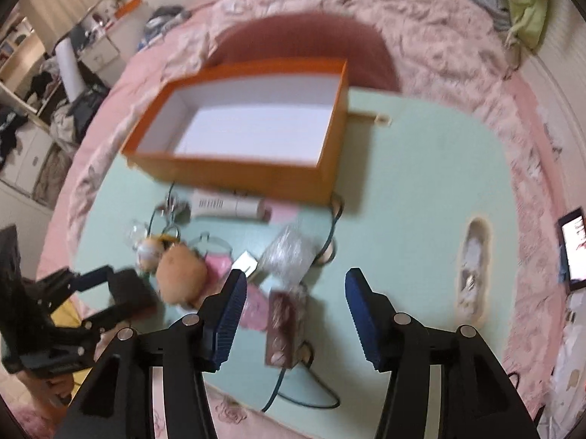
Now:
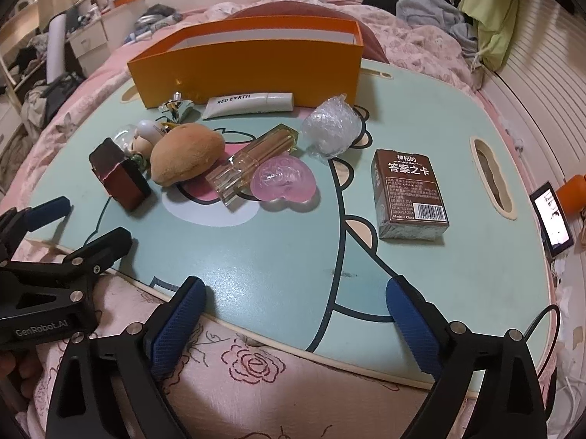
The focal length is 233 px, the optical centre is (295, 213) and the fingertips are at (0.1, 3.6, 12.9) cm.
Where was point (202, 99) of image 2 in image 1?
[192, 182]
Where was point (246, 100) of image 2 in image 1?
[221, 206]
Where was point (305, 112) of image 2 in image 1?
[275, 216]
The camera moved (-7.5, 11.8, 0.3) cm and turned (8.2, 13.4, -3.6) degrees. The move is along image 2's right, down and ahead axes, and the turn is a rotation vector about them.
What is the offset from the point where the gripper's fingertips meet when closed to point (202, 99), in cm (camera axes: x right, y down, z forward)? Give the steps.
Same point in image 1: (192, 182)
Lens distortion: too large to triangulate
Depth ≈ 20.4 cm
Right of the camera ≈ -9.5 cm
Down from the camera ≈ -11.7 cm
From the fingertips = (right, down, depth) − fingertips = (-9.5, -11.7, 20.4) − (0.1, 3.6, 12.9) = (-9.6, -15.3, 7.5) cm
Between the fingers? no
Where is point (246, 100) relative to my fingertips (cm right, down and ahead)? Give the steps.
Same point in image 1: (221, 206)
Lens distortion: too large to triangulate
Depth ≈ 18.4 cm
Right of the camera ≈ -4.3 cm
Down from the camera ≈ -10.0 cm
From the fingertips = (right, down, depth) − fingertips = (-4.3, -10.0, 18.4) − (0.1, 3.6, 12.9) = (-4.4, -13.6, 5.5) cm
Between the fingers? no
